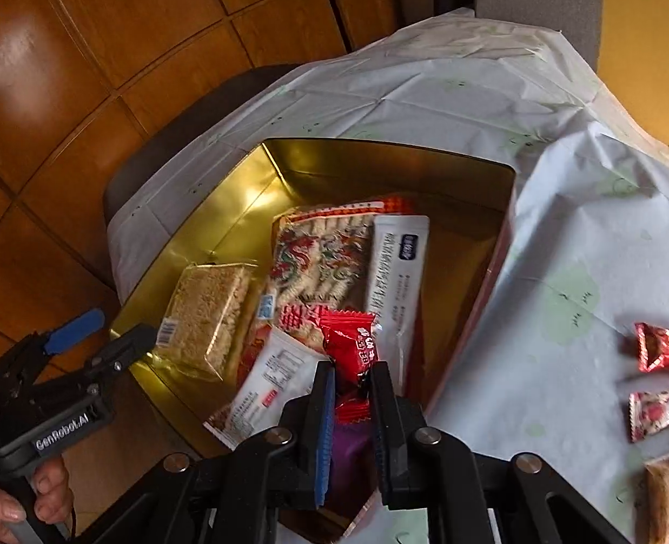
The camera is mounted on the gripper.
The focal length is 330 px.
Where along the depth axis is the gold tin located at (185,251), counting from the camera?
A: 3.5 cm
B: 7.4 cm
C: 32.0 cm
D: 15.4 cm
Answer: C: 32.0 cm
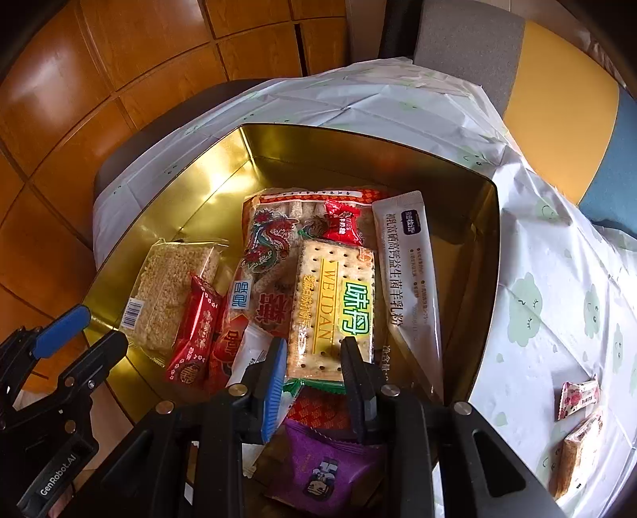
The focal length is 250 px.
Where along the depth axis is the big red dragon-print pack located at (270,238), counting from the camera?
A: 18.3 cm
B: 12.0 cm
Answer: A: 18.3 cm
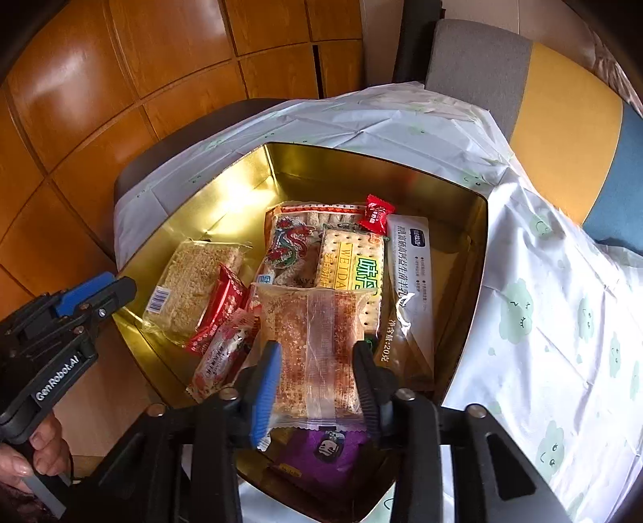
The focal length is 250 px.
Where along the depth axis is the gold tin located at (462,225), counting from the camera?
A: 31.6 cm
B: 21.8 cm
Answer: B: 21.8 cm
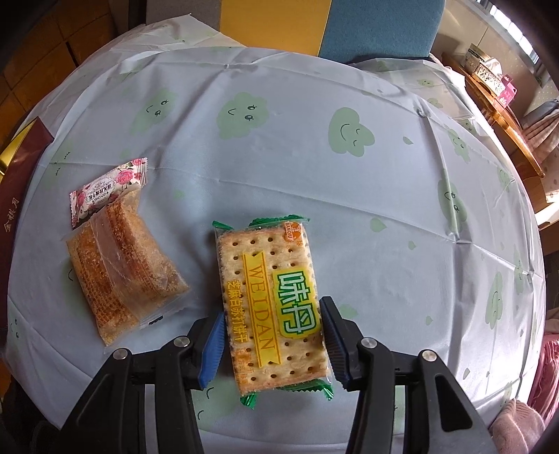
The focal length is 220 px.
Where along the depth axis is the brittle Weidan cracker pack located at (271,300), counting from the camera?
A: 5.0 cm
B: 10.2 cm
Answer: B: 10.2 cm
